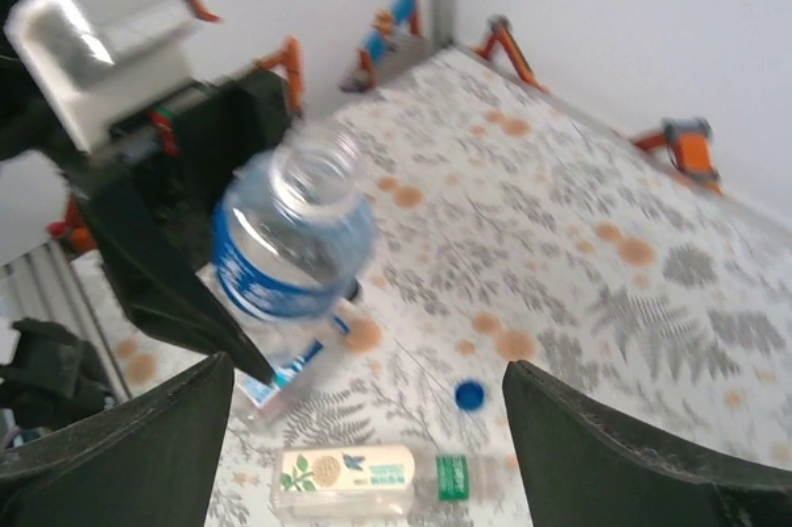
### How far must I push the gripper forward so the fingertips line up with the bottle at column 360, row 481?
About 8.9 centimeters.

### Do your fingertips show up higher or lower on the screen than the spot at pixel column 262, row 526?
Higher.

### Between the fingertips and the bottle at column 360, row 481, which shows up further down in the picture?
The bottle at column 360, row 481.

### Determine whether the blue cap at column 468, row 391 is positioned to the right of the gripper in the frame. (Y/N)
Y.

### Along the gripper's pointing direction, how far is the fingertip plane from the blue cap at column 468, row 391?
About 19.4 centimeters.

